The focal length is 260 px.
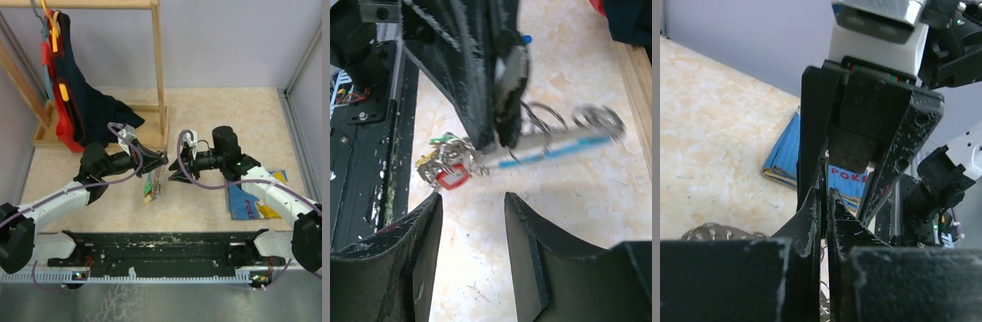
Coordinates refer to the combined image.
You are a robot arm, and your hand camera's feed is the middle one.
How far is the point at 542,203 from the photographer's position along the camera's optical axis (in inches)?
13.37

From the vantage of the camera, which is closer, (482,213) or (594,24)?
(482,213)

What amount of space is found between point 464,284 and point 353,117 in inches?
12.87

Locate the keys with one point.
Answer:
[446, 167]

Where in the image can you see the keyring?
(555,146)

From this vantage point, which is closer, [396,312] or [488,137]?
[396,312]

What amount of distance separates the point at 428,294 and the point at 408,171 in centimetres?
31.6

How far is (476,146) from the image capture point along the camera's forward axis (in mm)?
96

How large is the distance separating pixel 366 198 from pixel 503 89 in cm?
35.2

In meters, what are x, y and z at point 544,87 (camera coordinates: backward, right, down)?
(-0.426, 0.085, -0.119)

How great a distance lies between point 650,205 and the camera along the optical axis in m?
0.321

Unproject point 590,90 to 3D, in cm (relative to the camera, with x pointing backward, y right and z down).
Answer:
(-41.1, 15.4, -10.9)

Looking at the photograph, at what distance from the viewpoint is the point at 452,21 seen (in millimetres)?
99

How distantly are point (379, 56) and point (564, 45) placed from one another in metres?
0.345

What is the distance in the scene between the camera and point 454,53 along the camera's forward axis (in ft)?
0.347

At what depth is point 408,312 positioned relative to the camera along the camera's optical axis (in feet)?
0.259

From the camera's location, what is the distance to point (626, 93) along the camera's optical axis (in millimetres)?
398

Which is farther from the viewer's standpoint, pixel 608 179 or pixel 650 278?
pixel 608 179

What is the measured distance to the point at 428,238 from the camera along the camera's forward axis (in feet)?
0.333
